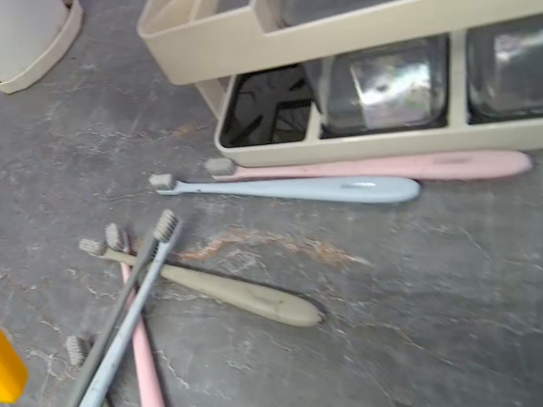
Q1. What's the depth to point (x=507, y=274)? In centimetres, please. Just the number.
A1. 21.2

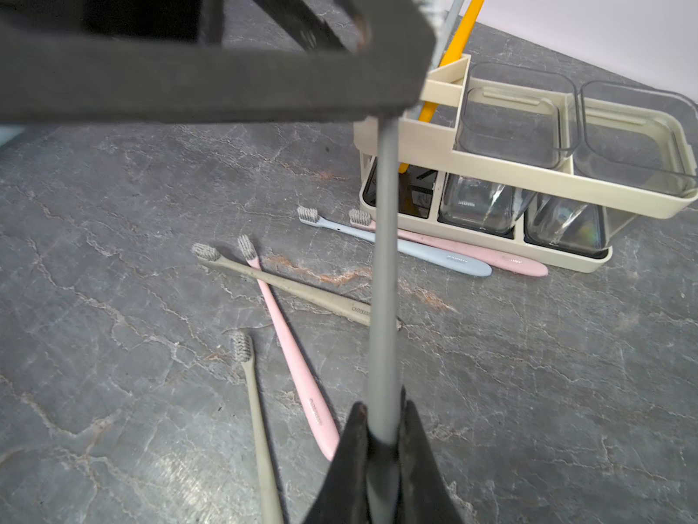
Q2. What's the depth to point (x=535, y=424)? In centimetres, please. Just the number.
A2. 20.2

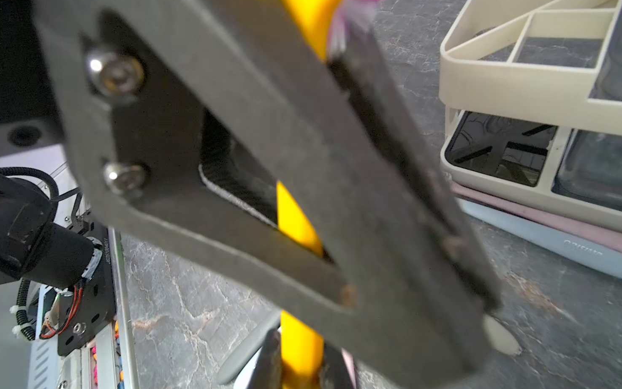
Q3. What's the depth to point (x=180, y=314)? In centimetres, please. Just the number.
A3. 28.4

